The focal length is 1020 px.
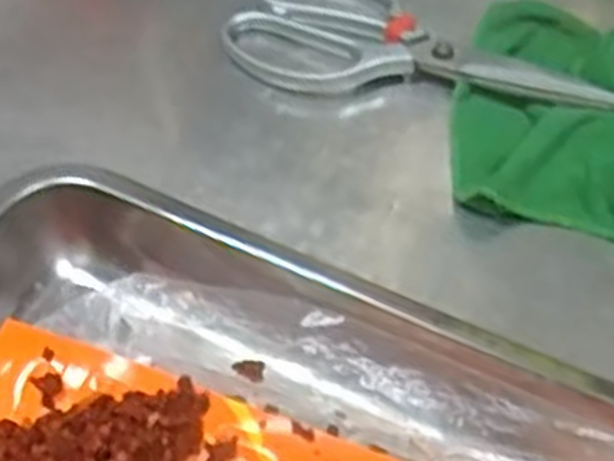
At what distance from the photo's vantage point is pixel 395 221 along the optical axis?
50.8 cm

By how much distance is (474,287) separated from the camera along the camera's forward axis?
0.48 m

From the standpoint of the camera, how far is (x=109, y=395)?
0.43 meters

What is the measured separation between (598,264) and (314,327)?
0.16 metres

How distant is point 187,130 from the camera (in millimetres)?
556

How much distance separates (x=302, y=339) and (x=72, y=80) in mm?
232

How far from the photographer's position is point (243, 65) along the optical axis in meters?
0.58

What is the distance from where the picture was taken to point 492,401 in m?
0.40

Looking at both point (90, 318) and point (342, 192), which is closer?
point (90, 318)

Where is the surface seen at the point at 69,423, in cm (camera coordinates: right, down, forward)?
(-9.6, 7.8, 41.2)

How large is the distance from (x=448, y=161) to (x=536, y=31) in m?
0.10

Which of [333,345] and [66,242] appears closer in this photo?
[333,345]

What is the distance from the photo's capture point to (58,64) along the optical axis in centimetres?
57.9

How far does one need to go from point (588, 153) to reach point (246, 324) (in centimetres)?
19.8

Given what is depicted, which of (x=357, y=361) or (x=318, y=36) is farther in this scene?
(x=318, y=36)

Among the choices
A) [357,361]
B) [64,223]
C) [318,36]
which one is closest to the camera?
[357,361]

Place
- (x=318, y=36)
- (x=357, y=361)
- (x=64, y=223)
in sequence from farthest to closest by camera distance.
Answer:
(x=318, y=36) > (x=64, y=223) > (x=357, y=361)

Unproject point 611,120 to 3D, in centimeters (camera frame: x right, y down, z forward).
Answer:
(15.4, -5.6, 51.0)

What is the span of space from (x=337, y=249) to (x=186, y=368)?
100 millimetres

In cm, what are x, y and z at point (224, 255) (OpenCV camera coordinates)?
(-4.2, 1.3, 52.2)

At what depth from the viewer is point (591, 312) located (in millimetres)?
475

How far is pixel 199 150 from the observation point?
21.53 inches

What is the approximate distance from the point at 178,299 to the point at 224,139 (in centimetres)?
14.2
